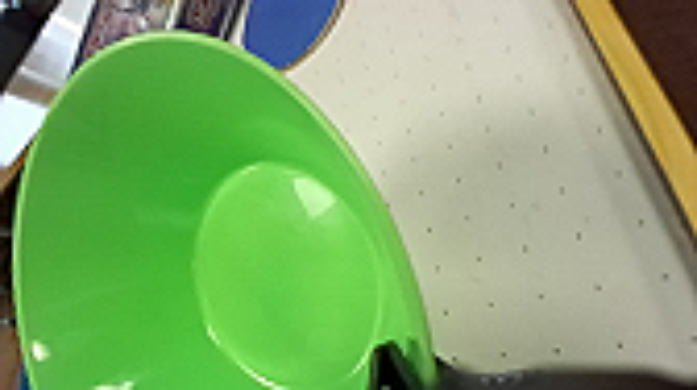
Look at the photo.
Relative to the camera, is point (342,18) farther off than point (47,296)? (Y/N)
Y
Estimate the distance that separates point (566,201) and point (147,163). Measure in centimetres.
20.7 cm
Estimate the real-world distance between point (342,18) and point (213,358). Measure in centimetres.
30.1 cm
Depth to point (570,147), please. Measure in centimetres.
19.6 cm
